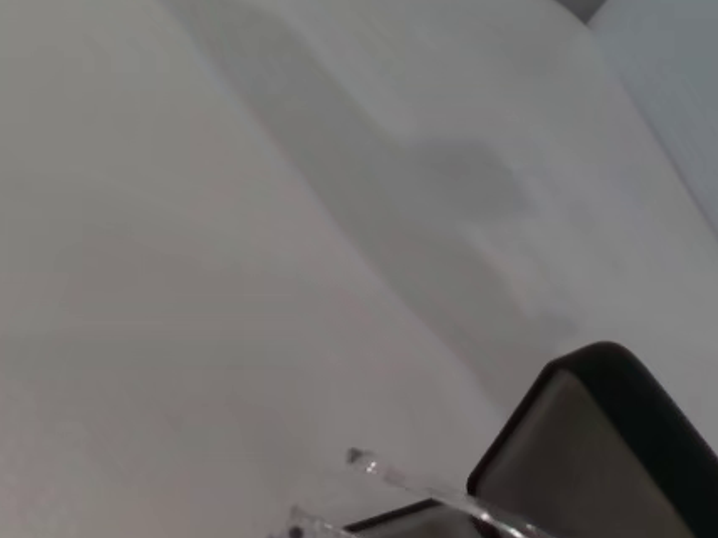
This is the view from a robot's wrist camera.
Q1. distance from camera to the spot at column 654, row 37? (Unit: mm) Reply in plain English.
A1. In camera coordinates, the spot at column 654, row 37 has a depth of 580 millimeters.

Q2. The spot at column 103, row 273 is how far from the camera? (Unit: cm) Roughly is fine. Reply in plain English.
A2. The camera is separated from the spot at column 103, row 273 by 23 centimeters.

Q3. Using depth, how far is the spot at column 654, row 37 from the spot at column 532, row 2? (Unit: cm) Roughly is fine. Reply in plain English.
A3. The real-world distance between the spot at column 654, row 37 and the spot at column 532, row 2 is approximately 8 centimeters.

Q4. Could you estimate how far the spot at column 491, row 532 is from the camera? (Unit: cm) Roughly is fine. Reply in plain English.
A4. Measured from the camera, the spot at column 491, row 532 is 22 centimeters away.

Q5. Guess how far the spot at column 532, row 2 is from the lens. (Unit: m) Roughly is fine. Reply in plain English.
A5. In this image, the depth of the spot at column 532, row 2 is roughly 0.61 meters.

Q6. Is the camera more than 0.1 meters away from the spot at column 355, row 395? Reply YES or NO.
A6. YES

